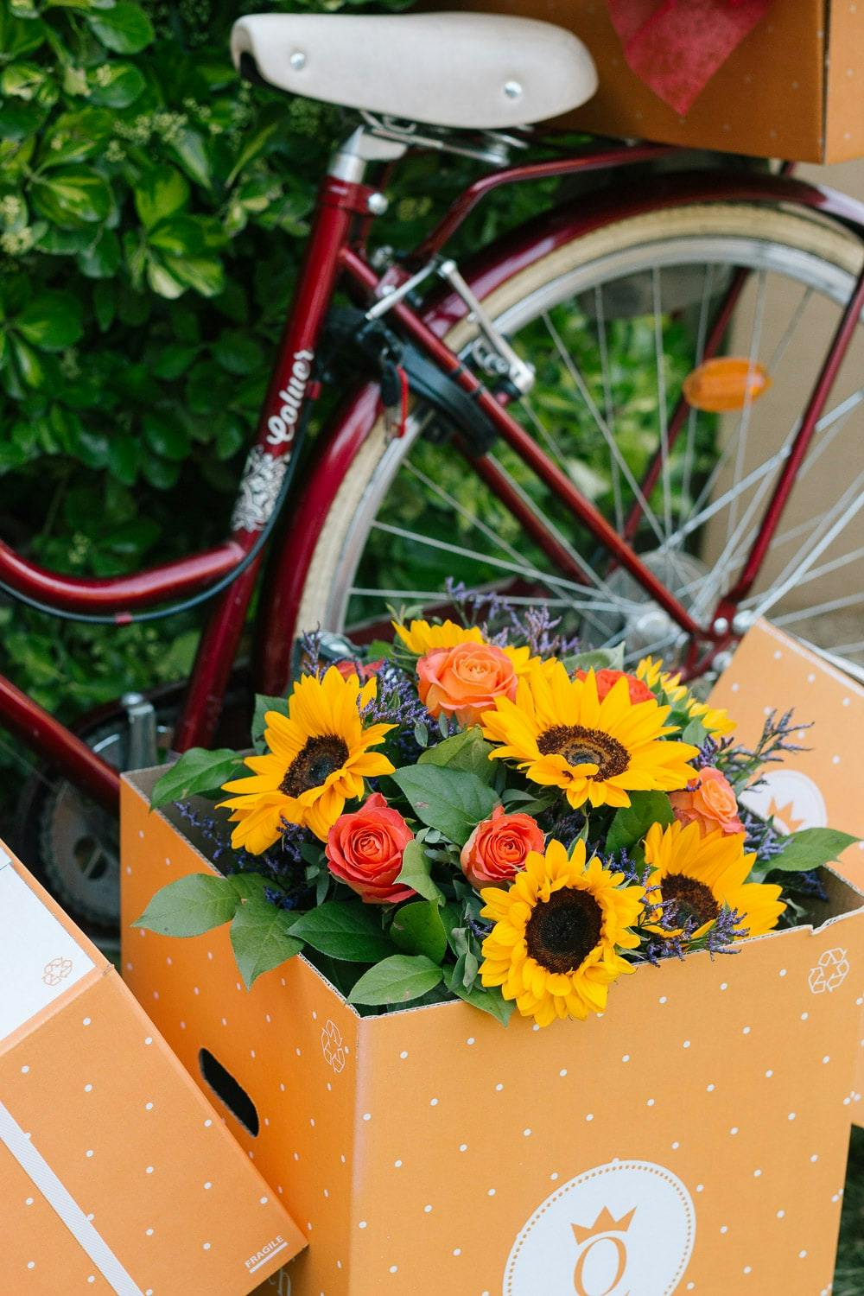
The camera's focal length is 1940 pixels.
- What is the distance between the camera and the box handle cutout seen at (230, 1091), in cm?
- approximately 117.4 centimeters
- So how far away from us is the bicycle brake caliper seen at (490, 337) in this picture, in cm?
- approximately 136.9 centimeters
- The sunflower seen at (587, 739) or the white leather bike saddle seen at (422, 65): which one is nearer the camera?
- the sunflower
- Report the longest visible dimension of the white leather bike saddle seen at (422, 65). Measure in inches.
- approximately 9.6 inches
